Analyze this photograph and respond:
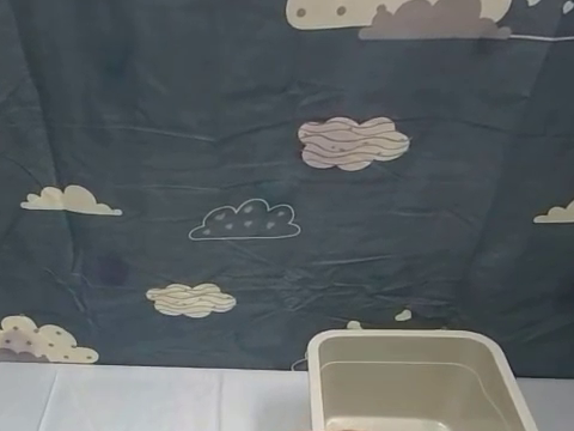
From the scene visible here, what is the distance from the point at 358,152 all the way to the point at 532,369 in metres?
0.465

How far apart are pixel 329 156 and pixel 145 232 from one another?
0.248m

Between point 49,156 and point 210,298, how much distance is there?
11.88 inches

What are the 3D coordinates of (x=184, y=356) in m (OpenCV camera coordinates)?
(-0.157, 0.243, 0.870)

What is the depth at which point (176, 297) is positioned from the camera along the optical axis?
797mm

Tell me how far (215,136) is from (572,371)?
64.4cm

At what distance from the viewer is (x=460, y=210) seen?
72.1 cm

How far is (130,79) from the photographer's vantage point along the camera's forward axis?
61.5 centimetres

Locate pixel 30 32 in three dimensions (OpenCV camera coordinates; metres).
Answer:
(-0.263, -0.209, 0.596)

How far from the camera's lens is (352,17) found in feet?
1.996

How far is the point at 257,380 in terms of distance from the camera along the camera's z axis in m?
0.886

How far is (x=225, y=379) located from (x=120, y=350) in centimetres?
17.3

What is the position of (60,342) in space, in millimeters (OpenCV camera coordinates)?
(-350, 216, 839)

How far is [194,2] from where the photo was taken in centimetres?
56.7

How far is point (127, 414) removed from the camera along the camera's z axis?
31.06 inches

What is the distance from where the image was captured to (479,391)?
0.721 meters

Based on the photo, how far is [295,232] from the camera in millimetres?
750
